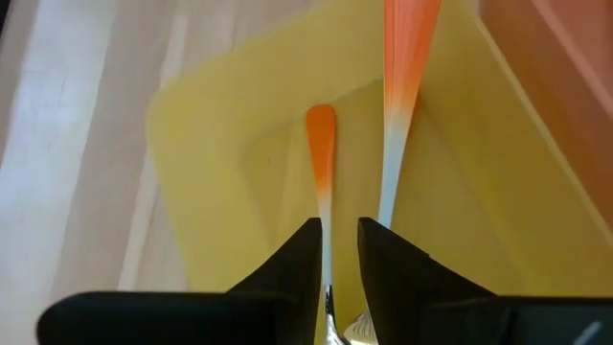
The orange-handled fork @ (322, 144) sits 0.07 m from the gripper's fingertips.
